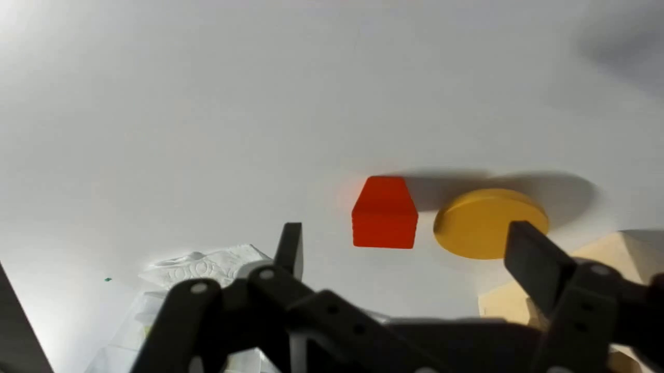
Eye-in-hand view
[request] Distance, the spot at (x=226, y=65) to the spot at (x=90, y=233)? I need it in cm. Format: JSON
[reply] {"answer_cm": 25.4}
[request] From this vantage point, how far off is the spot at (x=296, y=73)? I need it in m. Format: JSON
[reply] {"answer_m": 0.198}
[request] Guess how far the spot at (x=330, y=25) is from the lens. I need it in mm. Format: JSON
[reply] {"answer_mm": 176}
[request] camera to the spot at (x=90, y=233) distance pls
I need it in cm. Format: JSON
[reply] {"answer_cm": 35.3}
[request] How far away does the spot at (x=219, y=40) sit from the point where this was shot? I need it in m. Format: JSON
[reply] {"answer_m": 0.187}
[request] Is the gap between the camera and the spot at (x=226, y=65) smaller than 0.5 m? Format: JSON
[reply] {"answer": true}
